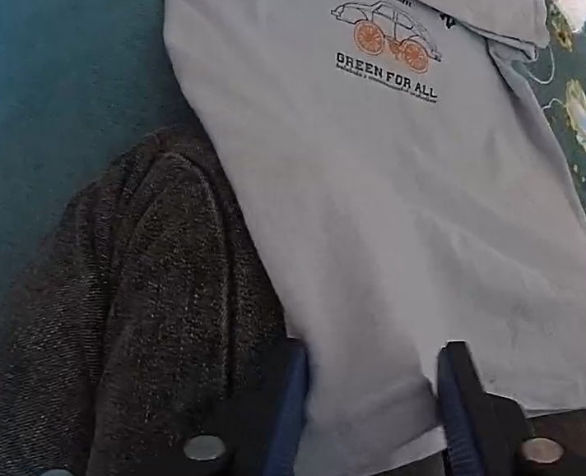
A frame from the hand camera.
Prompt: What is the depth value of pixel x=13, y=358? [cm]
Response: 13.4 cm

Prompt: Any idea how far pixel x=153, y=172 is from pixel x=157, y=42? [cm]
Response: 14.4 cm

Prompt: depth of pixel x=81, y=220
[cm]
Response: 15.4 cm

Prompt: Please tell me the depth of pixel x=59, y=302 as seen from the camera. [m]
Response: 0.142 m

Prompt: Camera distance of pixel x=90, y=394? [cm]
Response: 13.2 cm

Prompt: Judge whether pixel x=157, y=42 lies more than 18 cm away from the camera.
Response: Yep

